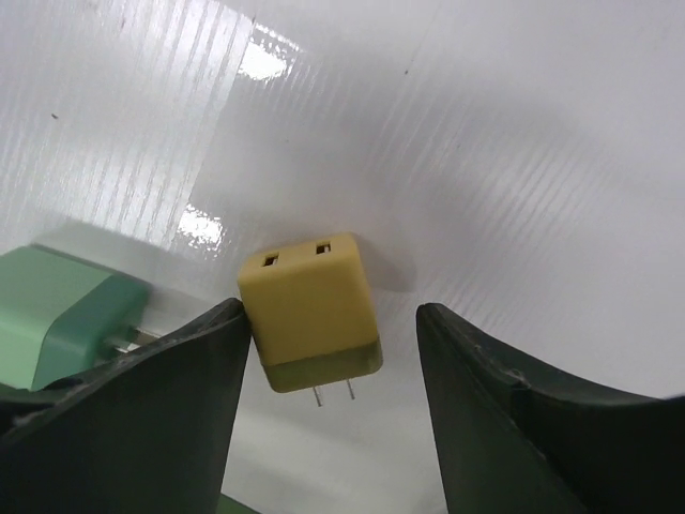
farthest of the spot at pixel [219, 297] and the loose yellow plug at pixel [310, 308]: the spot at pixel [219, 297]
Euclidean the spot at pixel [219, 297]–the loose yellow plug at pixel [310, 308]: 4.8 centimetres
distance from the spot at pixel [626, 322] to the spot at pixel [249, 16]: 18.4 centimetres
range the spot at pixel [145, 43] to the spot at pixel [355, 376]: 12.4 centimetres
